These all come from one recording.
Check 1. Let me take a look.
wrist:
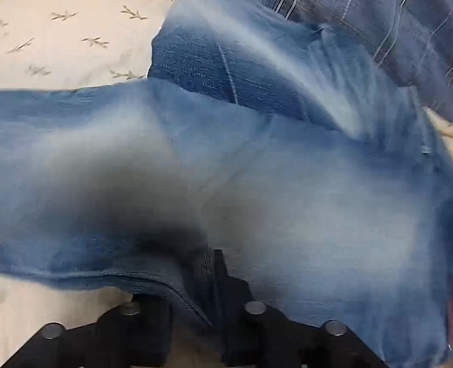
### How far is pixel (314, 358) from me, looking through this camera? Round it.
Approximately 3 in

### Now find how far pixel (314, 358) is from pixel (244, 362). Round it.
Approximately 1 in

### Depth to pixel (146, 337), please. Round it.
Approximately 3 in

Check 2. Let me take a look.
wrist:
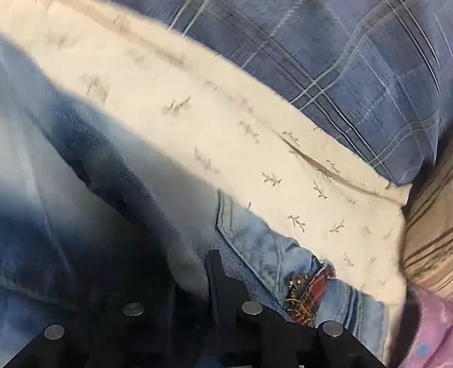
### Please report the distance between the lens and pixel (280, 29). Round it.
Approximately 7 in

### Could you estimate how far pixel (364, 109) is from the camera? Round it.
Approximately 9 in

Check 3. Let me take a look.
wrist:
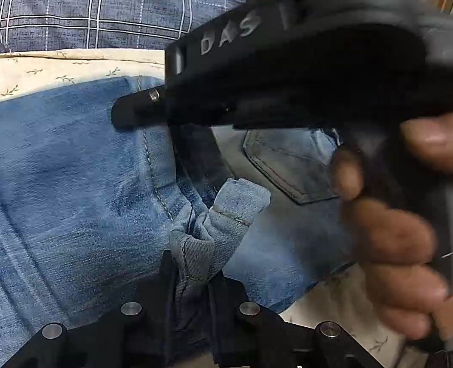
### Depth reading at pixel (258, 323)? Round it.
Approximately 3 in

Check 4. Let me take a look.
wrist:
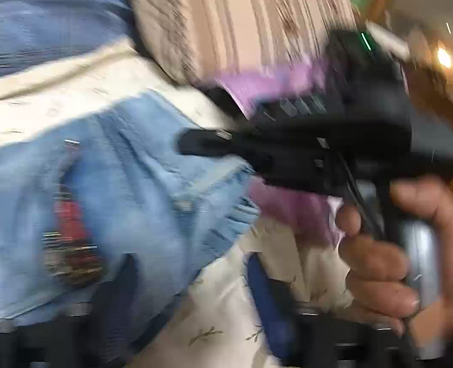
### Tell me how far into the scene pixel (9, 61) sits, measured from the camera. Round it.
Approximately 10 in

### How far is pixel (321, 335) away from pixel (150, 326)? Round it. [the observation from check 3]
Approximately 2 in

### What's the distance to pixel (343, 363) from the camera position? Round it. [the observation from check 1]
Approximately 2 in

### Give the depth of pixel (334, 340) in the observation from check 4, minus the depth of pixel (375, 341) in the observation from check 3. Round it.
-3 in

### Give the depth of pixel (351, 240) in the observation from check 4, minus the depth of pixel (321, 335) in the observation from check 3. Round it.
4 in

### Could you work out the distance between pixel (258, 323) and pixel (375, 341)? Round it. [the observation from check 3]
Approximately 6 in

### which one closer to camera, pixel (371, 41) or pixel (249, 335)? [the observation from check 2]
Pixel (249, 335)

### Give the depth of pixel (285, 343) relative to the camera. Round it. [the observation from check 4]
Approximately 3 in

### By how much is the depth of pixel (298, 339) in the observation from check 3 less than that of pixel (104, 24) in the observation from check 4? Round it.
11 in

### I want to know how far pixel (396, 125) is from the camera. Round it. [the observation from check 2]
Approximately 10 in

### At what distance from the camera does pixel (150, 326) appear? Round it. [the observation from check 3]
Approximately 3 in

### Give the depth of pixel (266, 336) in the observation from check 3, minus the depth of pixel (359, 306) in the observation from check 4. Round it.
-4 in

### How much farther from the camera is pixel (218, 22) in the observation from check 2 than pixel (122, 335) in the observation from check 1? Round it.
4 in

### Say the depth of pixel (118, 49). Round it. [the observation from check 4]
Approximately 15 in

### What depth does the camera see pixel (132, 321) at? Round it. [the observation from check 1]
Approximately 3 in

